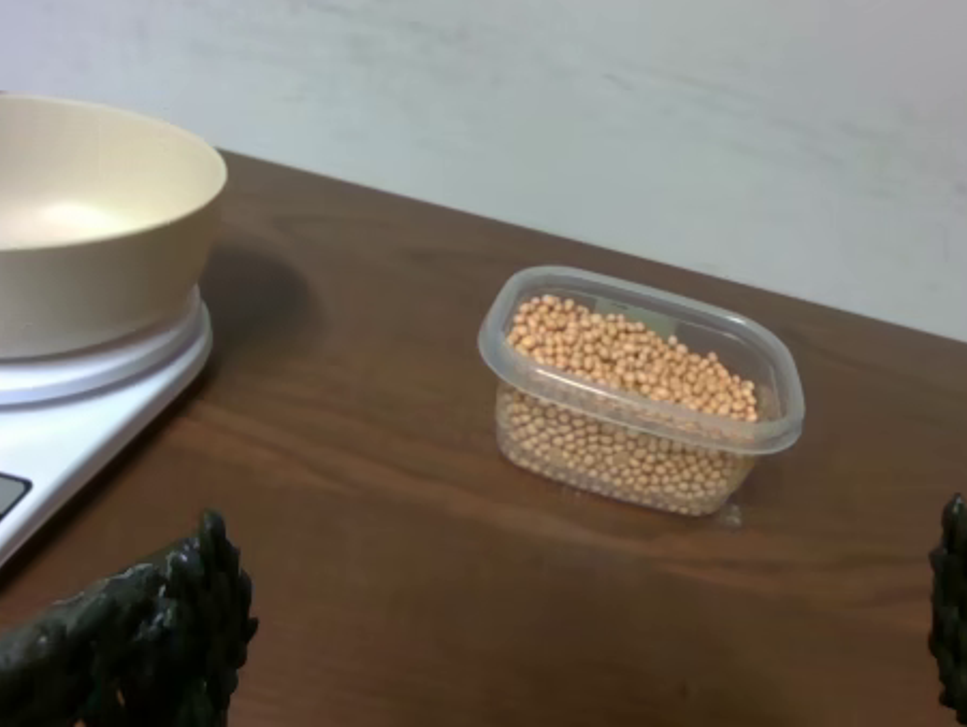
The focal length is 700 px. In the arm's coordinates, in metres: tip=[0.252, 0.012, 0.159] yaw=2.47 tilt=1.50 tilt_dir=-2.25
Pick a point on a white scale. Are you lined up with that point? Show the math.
White scale: pixel (11, 426)
Where the gripper would land if lowered vertically: below the picture
Offset right in the picture ≈ -0.205 m
Offset up in the picture ≈ 0.157 m
Picture right, in the arm's axes = (cos(yaw), sin(yaw)) = (cos(2.47), sin(2.47)) = (-0.783, 0.622)
Picture up, in the arm's axes = (-sin(yaw), cos(yaw)) = (-0.622, -0.783)
Move = offset right · picture right + offset up · picture up = -0.205 · (-0.783, 0.622) + 0.157 · (-0.622, -0.783) = (0.063, -0.250) m
Target = tip + move = (0.252, 0.012) + (0.063, -0.250) = (0.315, -0.238) m
Length of the move = √(0.063² + (-0.250)²) = 0.258 m
Lined up (within 0.02 m)? 0.258 ≥ 0.02, so no
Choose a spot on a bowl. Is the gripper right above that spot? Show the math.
Bowl: pixel (54, 190)
Where the gripper would land if lowered vertically: below the picture
Offset right in the picture ≈ -0.263 m
Offset up in the picture ≈ 0.283 m
Picture right, in the arm's axes = (cos(yaw), sin(yaw)) = (cos(2.47), sin(2.47)) = (-0.783, 0.622)
Picture up, in the arm's axes = (-sin(yaw), cos(yaw)) = (-0.622, -0.783)
Move = offset right · picture right + offset up · picture up = -0.263 · (-0.783, 0.622) + 0.283 · (-0.622, -0.783) = (0.030, -0.385) m
Target = tip + move = (0.252, 0.012) + (0.030, -0.385) = (0.282, -0.373) m
Length of the move = √(0.030² + (-0.385)²) = 0.386 m
Lined up (within 0.02 m)? 0.386 ≥ 0.02, so no
